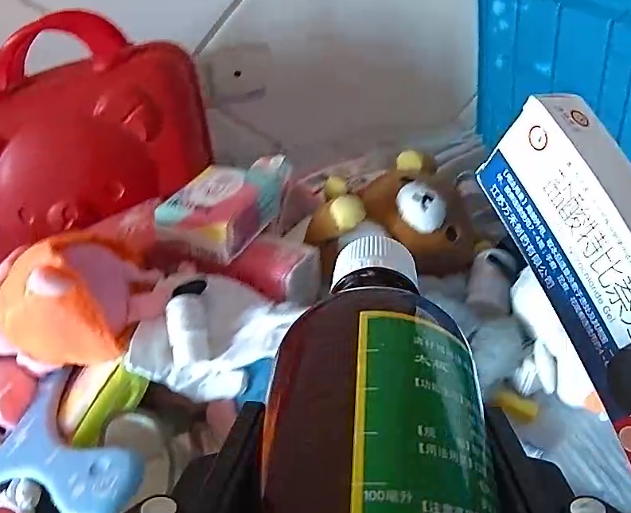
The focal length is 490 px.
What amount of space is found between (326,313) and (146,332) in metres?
0.247

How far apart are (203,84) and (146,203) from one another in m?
0.288

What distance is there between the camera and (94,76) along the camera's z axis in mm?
408

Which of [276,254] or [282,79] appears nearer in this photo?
[276,254]

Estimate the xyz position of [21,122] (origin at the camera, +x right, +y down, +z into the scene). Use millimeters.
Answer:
(-286, -132, 399)

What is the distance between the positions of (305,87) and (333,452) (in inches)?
27.62

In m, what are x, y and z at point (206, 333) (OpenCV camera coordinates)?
(-0.075, 0.051, 0.324)

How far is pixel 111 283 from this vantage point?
0.317m

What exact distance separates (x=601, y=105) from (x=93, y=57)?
1.444 ft

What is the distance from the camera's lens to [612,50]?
264mm

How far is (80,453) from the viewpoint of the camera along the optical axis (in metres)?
0.248

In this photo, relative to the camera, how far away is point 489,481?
8.1 cm

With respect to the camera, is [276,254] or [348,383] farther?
[276,254]

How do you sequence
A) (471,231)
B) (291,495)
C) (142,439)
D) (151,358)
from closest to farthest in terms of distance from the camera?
(291,495) → (142,439) → (151,358) → (471,231)

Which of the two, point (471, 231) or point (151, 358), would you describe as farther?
point (471, 231)

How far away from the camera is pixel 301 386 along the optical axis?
0.099 m

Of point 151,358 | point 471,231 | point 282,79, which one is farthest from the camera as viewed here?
point 282,79

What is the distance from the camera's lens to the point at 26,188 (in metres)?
0.423

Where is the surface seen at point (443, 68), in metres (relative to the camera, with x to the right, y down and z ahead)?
(0.205, -0.315, 0.751)

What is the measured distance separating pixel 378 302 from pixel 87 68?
0.429m

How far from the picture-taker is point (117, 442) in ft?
0.885

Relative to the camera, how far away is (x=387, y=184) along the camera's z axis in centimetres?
44.6
